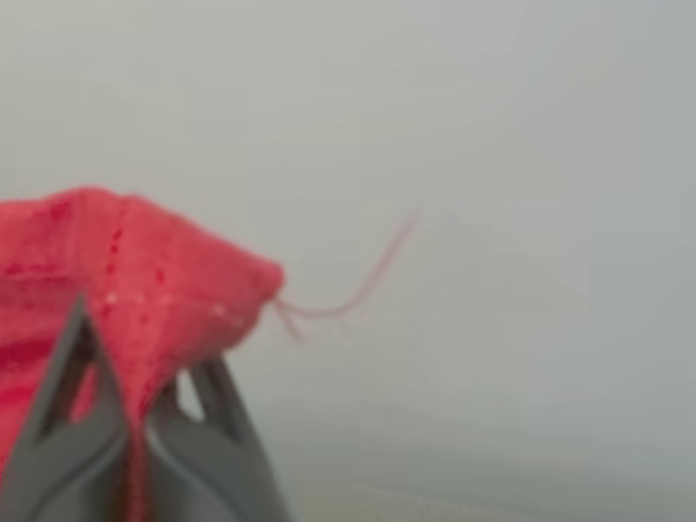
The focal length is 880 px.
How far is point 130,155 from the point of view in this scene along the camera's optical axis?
0.56 meters

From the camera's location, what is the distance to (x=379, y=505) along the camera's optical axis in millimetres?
526

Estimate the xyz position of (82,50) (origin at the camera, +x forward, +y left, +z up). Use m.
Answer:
(0.525, 0.165, 0.134)

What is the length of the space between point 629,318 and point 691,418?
94 mm

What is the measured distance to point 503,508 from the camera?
708mm

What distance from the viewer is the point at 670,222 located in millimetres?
568

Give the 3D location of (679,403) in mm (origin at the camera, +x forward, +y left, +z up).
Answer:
(641, -212, -94)

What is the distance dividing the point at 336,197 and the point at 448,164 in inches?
2.78

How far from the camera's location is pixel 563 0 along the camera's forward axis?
1.642ft

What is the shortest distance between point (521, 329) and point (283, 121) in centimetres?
21.3

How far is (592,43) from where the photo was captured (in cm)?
51.2

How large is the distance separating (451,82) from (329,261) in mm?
143

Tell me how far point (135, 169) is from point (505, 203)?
0.765ft

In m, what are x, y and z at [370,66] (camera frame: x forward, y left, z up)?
(0.523, -0.011, 0.114)

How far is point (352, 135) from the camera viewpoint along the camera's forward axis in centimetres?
54.8

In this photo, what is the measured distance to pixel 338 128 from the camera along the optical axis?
0.55 metres

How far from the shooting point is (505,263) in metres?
0.59
